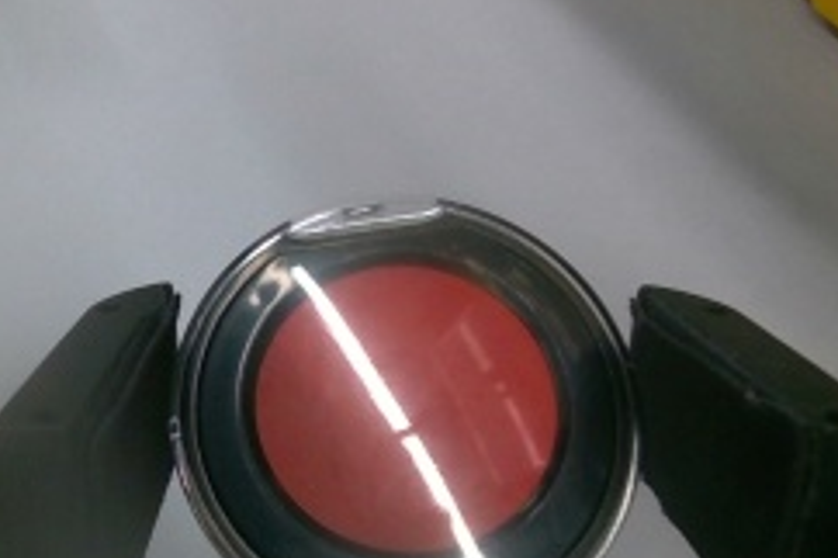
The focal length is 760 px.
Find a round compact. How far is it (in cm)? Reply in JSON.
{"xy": [403, 424], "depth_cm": 9.4}
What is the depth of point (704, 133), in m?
0.227
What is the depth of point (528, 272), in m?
0.099
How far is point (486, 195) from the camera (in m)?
0.224
